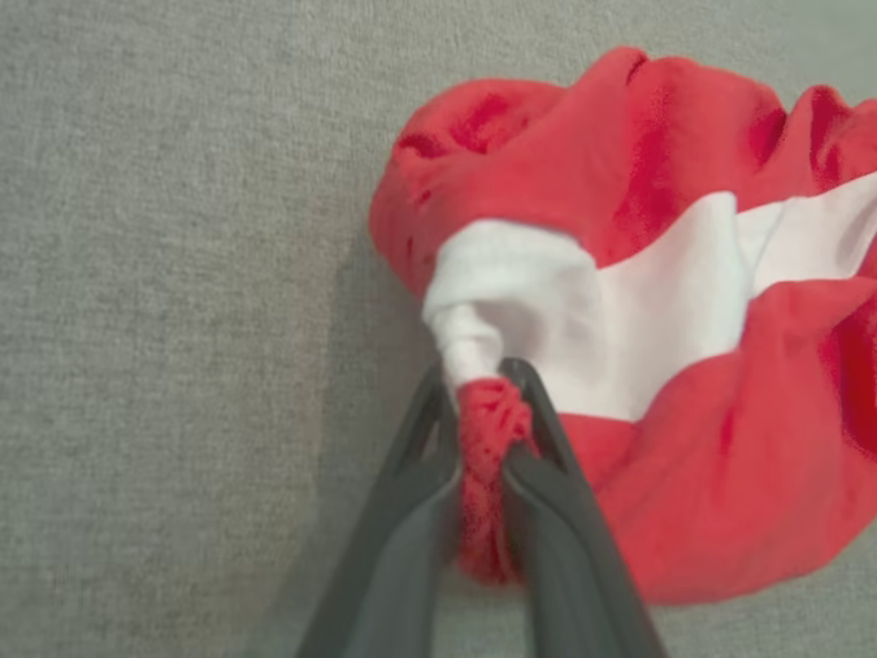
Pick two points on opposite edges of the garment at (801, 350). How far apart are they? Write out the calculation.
Physical size ≈ 12.9 cm
Endpoints: (722, 70), (854, 538)
Apparent size = √((854 - 722)² + (538 - 70)²) = 486 px
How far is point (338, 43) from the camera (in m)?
0.181
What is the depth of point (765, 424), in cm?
14.1
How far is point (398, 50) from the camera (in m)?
0.191
